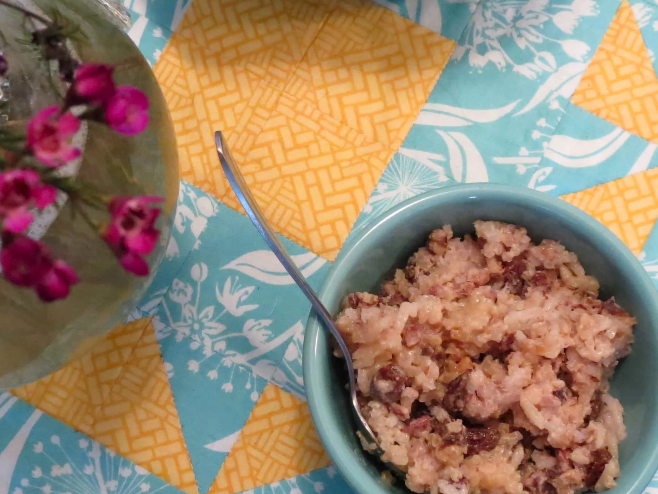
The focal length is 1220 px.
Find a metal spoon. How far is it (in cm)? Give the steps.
Pixel: (296, 278)
Edges: (215, 133), (375, 448)
Size in the image = √((375 − 215)² + (448 − 133)²) = 353 px
Actual size ≈ 12.1 cm
Depth = focal length × actual size ÷ size in the image = 1220 × 12.1 ÷ 353 = 41.8 cm
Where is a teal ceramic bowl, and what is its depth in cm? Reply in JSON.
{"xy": [629, 375], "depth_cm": 40.8}
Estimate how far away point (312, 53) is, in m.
0.470
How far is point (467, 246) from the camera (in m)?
0.417
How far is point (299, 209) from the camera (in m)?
0.456
